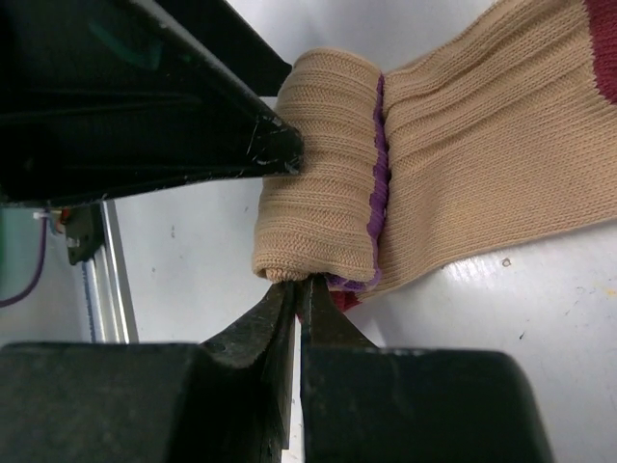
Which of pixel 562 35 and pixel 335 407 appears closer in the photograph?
pixel 335 407

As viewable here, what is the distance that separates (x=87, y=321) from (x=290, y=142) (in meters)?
0.362

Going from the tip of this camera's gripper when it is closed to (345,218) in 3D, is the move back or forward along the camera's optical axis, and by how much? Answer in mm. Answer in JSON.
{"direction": "back", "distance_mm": 21}

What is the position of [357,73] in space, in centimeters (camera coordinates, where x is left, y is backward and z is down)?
(-1.5, -13.5, -5.6)

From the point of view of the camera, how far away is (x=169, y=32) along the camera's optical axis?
8.7cm

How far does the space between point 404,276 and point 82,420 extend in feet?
0.420

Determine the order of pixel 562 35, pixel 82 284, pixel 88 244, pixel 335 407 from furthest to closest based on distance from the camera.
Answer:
pixel 82 284 > pixel 88 244 > pixel 562 35 > pixel 335 407

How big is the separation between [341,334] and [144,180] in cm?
6.9

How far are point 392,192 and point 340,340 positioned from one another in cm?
8.0

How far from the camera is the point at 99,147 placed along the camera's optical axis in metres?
0.102

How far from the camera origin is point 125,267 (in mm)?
326

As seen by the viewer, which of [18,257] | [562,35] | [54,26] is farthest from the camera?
[18,257]

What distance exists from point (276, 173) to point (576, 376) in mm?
111

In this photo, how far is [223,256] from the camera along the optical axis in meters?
0.232

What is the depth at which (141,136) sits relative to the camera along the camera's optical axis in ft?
0.334

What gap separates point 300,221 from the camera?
0.124 metres

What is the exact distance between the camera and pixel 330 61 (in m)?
0.132

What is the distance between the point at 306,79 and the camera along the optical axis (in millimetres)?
132

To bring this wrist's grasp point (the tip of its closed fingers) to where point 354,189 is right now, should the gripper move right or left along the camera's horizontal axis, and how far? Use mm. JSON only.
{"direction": "right", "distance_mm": 18}

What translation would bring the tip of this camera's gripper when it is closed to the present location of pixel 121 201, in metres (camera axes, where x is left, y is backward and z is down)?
(0.167, -0.185, -0.044)

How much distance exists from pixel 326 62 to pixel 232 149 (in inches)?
1.97

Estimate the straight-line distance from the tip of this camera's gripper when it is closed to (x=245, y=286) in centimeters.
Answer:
7.8

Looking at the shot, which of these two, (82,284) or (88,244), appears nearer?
(88,244)

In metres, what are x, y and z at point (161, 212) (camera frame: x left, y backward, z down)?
(0.118, -0.287, -0.013)

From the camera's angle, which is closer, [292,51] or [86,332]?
[292,51]

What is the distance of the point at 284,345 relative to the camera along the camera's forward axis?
77 mm

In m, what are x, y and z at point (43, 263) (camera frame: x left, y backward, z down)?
(0.349, -0.480, 0.044)
